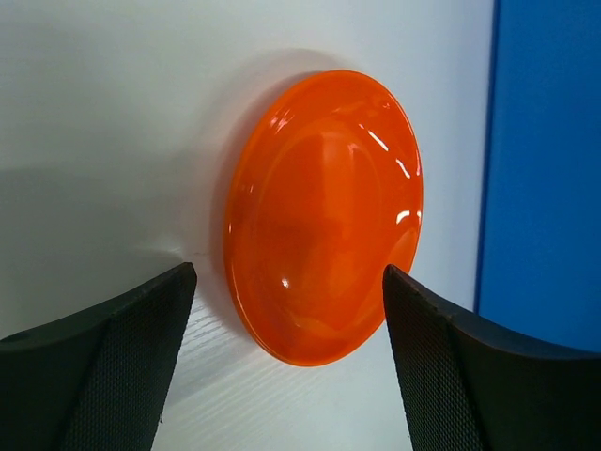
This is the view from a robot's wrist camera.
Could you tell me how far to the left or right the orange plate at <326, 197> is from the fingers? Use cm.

Looks like 1.9 centimeters to the right.

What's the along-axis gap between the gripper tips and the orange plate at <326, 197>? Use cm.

Looks like 5.3 centimeters.

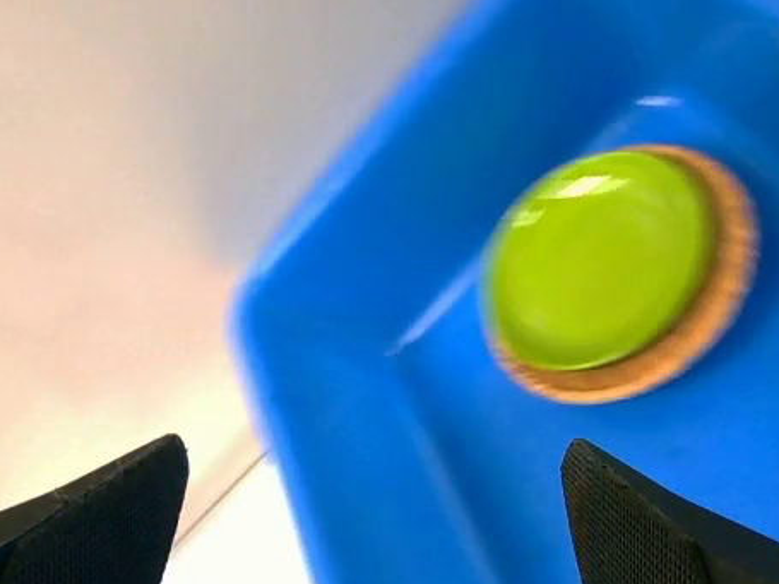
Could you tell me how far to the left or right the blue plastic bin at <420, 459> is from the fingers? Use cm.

Looks like 2.1 centimeters to the right.

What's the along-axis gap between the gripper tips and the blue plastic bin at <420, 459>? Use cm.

Looks like 18.8 centimeters.

